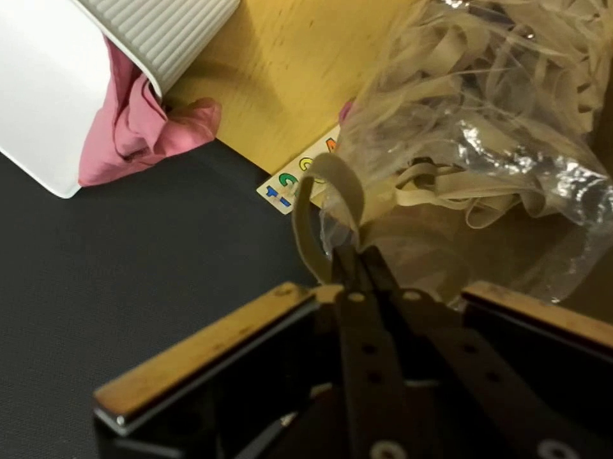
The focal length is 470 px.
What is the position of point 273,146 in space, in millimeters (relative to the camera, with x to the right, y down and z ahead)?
(-40, -100, 565)

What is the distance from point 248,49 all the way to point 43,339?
36.2 cm

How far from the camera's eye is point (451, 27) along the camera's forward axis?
0.243 meters

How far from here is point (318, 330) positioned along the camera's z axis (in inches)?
4.80

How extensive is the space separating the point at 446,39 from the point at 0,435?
1.607 feet

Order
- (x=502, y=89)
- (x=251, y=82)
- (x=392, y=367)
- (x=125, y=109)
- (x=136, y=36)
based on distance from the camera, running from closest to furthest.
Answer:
(x=392, y=367), (x=502, y=89), (x=136, y=36), (x=125, y=109), (x=251, y=82)

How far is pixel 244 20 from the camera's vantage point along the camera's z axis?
45.2 centimetres

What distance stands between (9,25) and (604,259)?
2.090 feet

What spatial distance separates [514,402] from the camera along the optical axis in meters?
0.080

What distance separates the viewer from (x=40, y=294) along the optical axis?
18.57 inches

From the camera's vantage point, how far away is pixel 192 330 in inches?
20.53

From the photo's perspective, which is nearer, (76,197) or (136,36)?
(136,36)

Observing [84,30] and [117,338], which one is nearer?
[117,338]

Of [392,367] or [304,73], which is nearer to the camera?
[392,367]

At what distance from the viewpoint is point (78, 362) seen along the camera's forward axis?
1.522 feet

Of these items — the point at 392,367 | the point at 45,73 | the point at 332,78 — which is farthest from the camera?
the point at 45,73

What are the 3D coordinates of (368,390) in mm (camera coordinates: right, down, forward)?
(11, 28, 83)

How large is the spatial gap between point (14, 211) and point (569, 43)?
51.9 cm

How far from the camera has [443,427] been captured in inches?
3.38

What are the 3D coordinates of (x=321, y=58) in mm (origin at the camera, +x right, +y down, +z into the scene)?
(14, -164, 450)

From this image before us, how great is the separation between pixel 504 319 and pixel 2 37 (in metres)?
0.629

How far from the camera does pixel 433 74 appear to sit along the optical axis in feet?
0.770

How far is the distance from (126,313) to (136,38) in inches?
11.60
